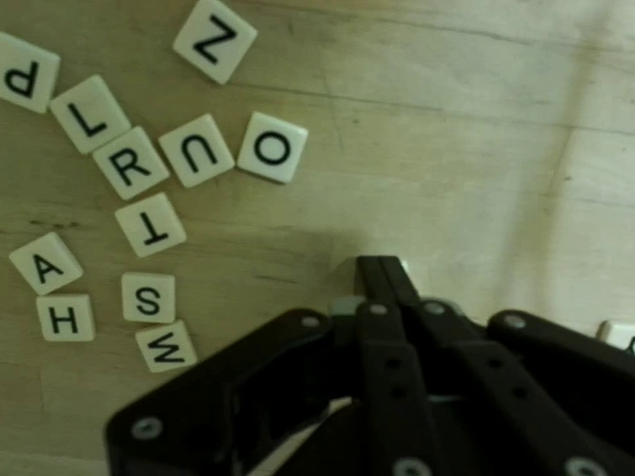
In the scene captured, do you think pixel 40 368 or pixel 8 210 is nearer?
pixel 8 210

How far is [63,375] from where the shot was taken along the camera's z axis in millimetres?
189

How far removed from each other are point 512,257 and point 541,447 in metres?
0.11

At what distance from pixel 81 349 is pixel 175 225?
6.9 cm

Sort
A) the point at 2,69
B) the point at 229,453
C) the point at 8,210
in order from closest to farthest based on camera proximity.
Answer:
the point at 229,453
the point at 2,69
the point at 8,210

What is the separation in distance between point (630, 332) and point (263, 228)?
14.3 cm

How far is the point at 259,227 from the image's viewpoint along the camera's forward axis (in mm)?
169

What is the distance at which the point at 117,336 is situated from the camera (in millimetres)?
183

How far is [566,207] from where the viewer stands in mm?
171

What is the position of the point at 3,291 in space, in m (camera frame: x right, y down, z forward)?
(-0.117, 0.020, 0.174)

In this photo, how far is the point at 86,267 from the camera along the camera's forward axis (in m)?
0.17

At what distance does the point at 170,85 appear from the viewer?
0.492 ft

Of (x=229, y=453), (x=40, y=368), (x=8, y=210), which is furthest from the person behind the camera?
(x=40, y=368)

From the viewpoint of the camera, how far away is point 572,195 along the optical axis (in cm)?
17.0

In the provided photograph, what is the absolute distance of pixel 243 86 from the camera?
15.1 centimetres

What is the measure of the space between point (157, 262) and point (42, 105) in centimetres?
6.3

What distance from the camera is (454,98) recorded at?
15.6 cm

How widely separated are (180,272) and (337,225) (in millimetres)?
59

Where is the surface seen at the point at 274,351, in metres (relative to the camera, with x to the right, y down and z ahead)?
(-0.010, 0.025, 0.107)

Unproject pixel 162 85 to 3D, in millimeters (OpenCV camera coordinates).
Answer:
(-49, -48, 150)

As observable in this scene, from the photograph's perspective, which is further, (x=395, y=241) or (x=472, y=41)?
(x=395, y=241)

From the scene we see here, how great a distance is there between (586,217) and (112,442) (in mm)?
163

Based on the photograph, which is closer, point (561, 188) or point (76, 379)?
point (561, 188)
